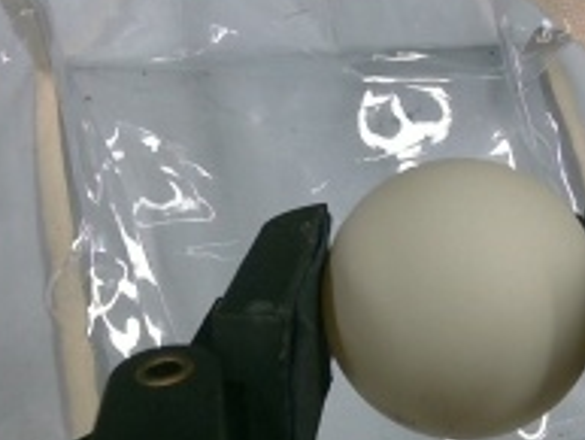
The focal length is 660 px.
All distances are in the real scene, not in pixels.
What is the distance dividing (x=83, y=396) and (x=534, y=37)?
24.1 centimetres

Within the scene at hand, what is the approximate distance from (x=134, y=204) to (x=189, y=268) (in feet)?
0.115

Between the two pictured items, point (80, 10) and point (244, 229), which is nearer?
point (244, 229)

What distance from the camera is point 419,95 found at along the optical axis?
1.042 ft

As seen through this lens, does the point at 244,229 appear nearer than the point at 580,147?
Yes

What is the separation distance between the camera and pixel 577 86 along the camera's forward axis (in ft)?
1.069

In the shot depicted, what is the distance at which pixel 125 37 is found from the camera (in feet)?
1.019

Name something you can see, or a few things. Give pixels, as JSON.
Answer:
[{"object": "smooth white ball", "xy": [462, 295]}]

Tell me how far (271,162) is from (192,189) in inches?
1.42

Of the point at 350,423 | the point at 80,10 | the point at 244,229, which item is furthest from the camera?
the point at 80,10

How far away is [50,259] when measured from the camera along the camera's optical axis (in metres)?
0.277

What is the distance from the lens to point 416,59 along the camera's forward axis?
12.73 inches

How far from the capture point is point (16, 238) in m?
0.281

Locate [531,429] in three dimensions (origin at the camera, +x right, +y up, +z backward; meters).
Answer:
(0.104, -0.091, -0.274)

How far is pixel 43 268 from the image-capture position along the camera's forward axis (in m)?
0.278

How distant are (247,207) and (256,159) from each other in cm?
2.3

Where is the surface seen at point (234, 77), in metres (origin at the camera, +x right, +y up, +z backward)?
(-0.025, 0.065, -0.311)

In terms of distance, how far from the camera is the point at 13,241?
0.919ft
